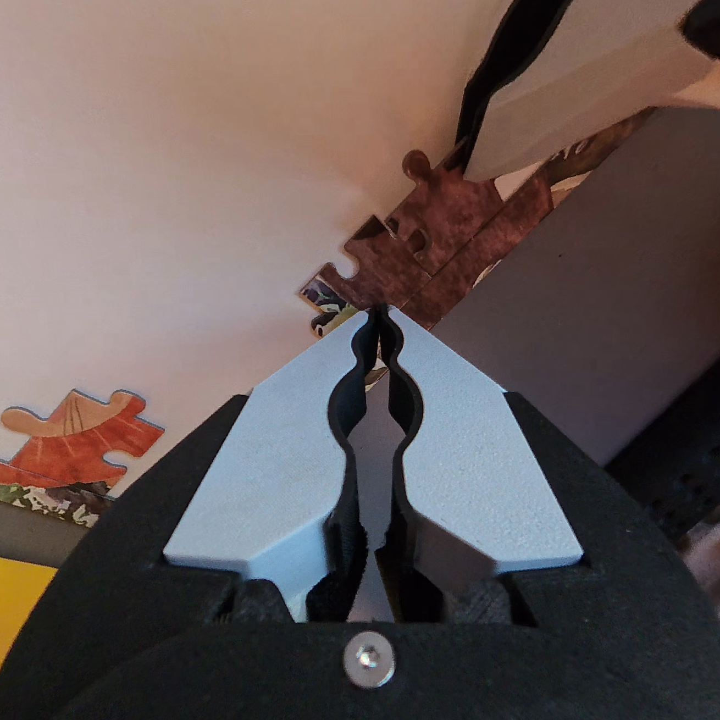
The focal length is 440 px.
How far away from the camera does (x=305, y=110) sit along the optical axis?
118mm

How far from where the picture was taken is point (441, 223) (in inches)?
5.72

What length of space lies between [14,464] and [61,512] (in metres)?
0.03

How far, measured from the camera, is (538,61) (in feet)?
0.30

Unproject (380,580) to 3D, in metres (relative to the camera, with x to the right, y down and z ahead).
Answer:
(0.013, 0.119, 0.241)

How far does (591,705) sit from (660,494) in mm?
242

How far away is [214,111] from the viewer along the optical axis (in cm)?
11.3

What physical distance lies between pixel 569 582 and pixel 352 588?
195mm

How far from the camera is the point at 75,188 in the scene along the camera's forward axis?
0.11 metres

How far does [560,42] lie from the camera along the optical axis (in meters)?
0.09

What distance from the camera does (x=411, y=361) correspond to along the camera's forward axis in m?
0.11

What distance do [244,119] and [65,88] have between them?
39 millimetres

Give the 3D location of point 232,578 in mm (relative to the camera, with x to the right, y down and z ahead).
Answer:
(-18, 31, 65)

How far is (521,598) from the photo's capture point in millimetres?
59

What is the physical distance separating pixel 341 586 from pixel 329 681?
0.19 metres

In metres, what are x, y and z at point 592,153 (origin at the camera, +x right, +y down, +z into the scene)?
(0.081, -0.071, 0.146)

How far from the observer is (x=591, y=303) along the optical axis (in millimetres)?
181
